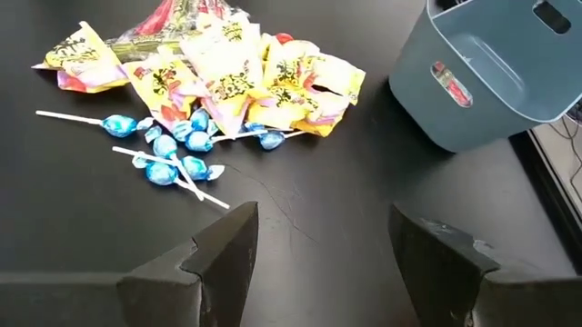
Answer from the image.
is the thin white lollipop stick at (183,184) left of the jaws Yes
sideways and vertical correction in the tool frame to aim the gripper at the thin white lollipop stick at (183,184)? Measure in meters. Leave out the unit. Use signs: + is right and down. [-0.111, 0.054]
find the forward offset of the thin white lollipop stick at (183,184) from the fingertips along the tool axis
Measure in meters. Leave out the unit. 0.144
